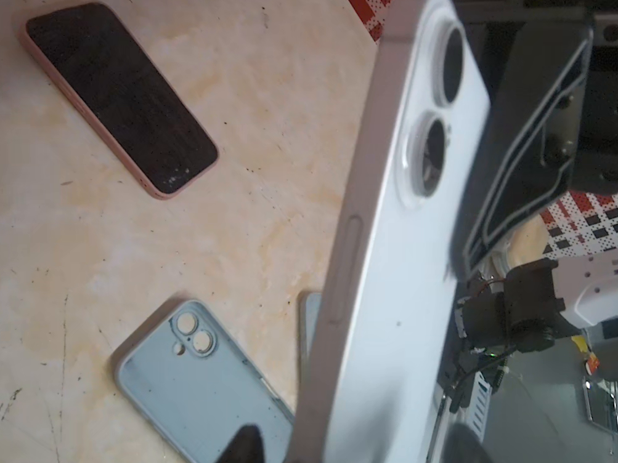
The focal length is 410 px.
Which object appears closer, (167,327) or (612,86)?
(612,86)

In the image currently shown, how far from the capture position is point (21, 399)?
0.258m

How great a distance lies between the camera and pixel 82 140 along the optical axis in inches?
12.53

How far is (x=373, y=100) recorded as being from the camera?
2.87 inches

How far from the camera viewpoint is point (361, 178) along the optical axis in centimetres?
7.1

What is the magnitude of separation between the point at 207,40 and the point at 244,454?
40.6 centimetres

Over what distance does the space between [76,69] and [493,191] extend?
1.037ft

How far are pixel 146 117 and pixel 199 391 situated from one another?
7.91 inches

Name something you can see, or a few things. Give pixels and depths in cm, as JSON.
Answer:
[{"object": "white phone", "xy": [394, 297], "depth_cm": 8.1}]

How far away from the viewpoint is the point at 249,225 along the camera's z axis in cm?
38.9

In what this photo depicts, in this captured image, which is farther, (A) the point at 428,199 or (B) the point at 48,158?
(B) the point at 48,158

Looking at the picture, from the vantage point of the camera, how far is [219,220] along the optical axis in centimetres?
37.1

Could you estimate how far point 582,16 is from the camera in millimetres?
120

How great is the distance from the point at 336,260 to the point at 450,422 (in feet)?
1.580

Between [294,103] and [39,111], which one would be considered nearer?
[39,111]

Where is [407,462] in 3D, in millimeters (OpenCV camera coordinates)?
(26, 55, 105)

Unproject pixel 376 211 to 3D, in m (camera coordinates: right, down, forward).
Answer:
(0.012, -0.003, 0.070)

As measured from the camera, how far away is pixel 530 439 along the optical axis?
0.575 meters
